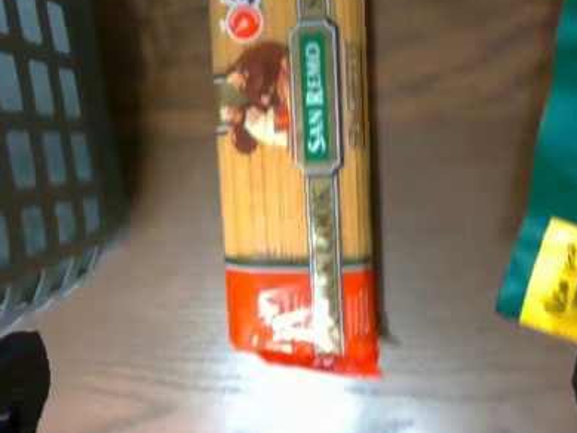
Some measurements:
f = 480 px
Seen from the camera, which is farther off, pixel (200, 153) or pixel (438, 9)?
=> pixel (200, 153)
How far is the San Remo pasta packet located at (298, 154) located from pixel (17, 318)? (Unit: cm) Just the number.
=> 15.4
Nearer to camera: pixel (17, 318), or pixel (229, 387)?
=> pixel (17, 318)
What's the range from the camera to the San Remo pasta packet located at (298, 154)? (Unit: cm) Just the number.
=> 25.7
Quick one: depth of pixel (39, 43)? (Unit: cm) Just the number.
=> 24.4
